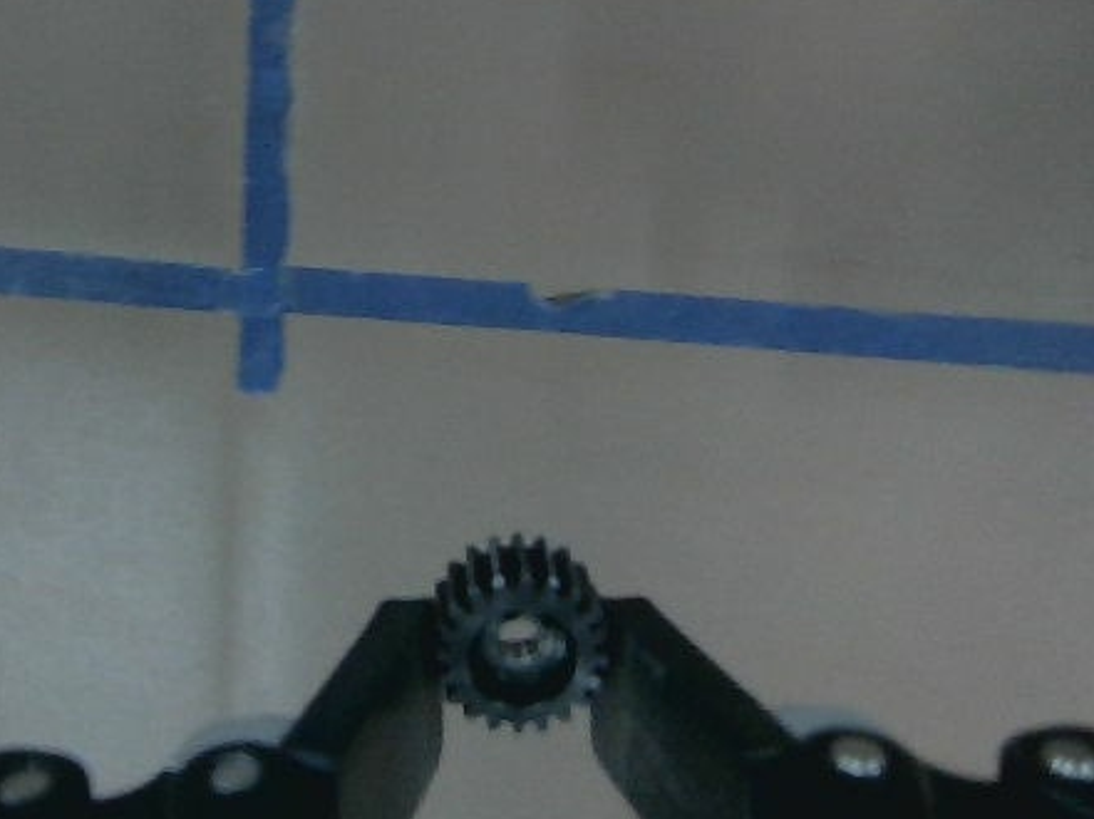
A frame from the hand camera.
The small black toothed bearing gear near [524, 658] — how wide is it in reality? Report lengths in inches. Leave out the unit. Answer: 0.8
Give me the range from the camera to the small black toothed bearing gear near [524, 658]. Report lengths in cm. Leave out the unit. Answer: 14.6
